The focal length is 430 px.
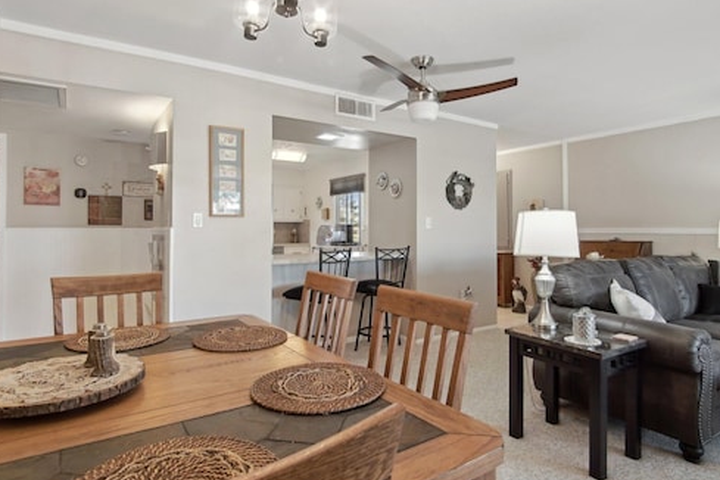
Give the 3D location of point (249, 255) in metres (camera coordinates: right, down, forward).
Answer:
(-0.87, 0.12, 3.45)

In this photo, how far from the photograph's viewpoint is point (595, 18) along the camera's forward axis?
8.48ft

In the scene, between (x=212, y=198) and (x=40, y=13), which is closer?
(x=40, y=13)

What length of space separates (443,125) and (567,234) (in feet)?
8.55

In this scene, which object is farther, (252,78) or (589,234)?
(589,234)

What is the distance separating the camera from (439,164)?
4.61 metres

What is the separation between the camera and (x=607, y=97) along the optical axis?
4.15 m

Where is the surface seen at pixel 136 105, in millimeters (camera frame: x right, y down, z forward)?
(-1743, -1055, 3382)

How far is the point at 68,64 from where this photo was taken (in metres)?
2.82

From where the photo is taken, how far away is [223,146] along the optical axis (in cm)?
331

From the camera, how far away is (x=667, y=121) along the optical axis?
491 cm

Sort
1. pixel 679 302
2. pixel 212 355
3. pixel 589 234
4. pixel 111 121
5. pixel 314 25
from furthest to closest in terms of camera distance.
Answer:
pixel 589 234 → pixel 111 121 → pixel 679 302 → pixel 314 25 → pixel 212 355

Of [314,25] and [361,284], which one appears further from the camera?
[361,284]

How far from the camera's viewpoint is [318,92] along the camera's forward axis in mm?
3792

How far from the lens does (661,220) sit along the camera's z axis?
5026mm

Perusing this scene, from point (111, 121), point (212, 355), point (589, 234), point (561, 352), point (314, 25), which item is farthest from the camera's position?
point (589, 234)

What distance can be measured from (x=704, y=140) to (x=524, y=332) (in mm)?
3967

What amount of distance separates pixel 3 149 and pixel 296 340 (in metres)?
4.69

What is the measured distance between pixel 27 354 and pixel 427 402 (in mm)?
1291

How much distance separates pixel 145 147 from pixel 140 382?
495cm

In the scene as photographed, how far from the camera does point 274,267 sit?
159 inches

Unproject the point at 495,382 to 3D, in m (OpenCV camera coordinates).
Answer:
(1.04, 1.08, 3.32)

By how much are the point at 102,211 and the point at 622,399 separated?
5.44 meters
